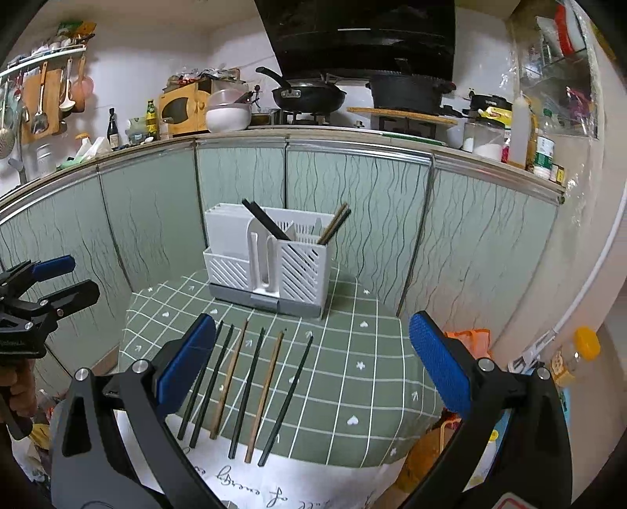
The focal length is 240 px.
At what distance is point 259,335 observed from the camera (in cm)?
40.3

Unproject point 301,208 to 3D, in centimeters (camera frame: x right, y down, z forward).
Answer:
(-3.1, -13.9, 79.5)

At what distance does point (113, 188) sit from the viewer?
0.585 meters

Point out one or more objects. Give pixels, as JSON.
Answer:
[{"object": "cutting board", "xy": [31, 98]}]

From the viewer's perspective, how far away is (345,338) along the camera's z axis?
40.6cm

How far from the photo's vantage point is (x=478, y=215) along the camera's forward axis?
1.777 feet

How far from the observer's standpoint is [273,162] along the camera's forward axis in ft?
2.491

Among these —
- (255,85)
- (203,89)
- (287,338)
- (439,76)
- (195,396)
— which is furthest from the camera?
(255,85)

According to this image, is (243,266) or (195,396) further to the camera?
(243,266)

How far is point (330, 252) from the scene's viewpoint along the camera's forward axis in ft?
1.293

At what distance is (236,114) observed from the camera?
2.532ft

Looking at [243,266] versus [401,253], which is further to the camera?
[401,253]

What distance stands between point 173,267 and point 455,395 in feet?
3.583

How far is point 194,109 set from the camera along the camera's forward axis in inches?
38.41

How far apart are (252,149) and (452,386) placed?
84.8cm

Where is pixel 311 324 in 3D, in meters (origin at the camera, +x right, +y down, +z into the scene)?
(0.000, 0.139, 0.433)

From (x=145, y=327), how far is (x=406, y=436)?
0.505 meters

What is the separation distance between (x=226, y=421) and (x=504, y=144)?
892mm
